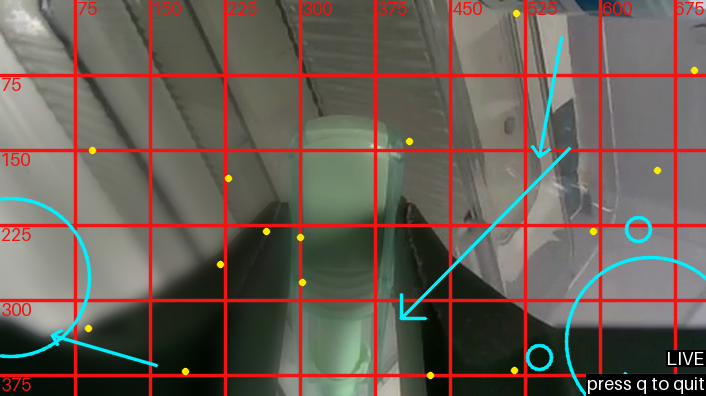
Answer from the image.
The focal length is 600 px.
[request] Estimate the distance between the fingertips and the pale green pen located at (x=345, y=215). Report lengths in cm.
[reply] 1.4 cm
